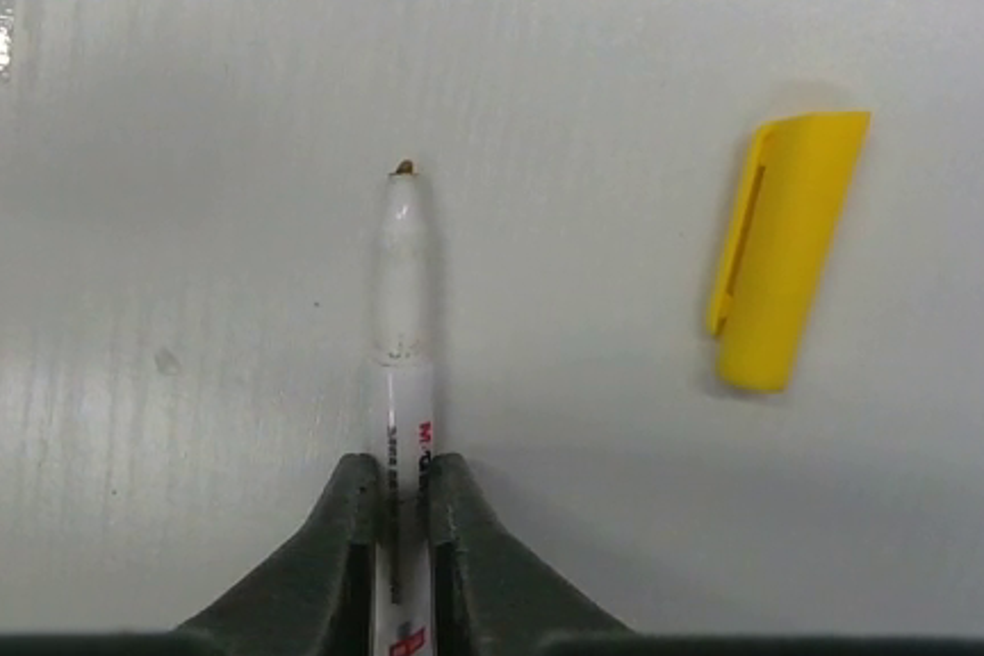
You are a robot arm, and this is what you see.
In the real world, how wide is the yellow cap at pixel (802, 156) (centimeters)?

Around 1.4 centimeters, I'd say.

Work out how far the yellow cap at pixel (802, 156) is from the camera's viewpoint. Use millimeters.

125 millimeters.

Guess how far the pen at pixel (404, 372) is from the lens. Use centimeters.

Maybe 14.2 centimeters.

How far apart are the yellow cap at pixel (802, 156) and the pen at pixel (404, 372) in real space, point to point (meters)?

Somewhere around 0.066 meters.

